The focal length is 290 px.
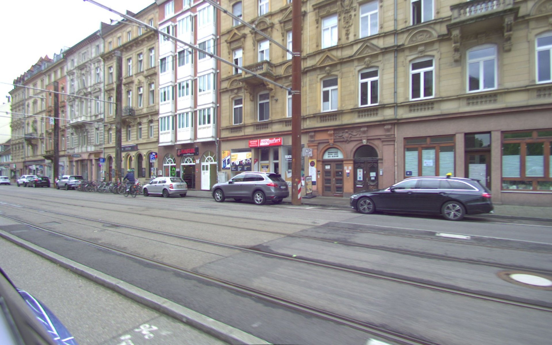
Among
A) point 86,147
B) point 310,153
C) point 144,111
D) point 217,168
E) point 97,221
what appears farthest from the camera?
point 86,147

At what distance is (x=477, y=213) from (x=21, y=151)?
72439mm

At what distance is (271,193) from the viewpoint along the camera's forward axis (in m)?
14.6

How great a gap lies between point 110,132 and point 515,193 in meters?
38.5

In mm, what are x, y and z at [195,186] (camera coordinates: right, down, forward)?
(-6686, 1274, 25263)

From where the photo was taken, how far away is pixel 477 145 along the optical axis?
1694 centimetres

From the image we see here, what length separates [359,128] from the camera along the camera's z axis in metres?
16.6

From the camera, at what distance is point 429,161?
582 inches

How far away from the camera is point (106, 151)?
3526 centimetres

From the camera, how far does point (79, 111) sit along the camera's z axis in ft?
131

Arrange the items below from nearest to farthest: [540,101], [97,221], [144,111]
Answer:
[97,221], [540,101], [144,111]

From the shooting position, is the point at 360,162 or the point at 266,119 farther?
the point at 266,119

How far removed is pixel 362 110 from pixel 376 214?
289 inches

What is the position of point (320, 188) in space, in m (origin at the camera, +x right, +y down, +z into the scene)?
(3.12, 1.03, 18.17)

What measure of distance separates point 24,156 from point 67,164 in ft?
74.6

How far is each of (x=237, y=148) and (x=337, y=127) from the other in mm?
8486

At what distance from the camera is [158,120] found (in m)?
28.9

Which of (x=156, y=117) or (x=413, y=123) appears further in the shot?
(x=156, y=117)

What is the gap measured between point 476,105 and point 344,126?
6360 mm

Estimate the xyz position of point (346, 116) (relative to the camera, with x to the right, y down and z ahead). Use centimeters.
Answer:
(450, -323, 1717)

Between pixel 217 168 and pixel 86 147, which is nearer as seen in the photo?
pixel 217 168

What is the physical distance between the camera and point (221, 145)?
23.7m

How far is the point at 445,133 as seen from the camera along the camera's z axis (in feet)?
46.8
